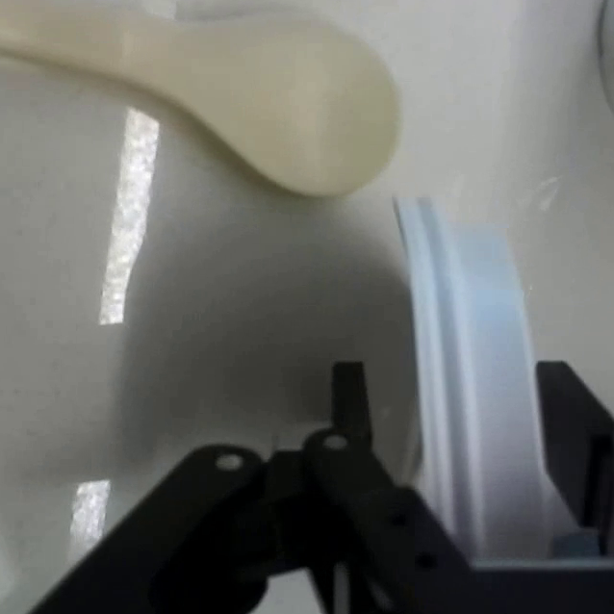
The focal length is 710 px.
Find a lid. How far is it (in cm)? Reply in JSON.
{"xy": [480, 370], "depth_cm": 14.5}
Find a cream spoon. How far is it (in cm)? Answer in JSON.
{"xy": [309, 102], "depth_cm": 14.8}
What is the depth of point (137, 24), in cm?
13.2
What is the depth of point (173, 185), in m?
0.144
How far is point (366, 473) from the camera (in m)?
0.114
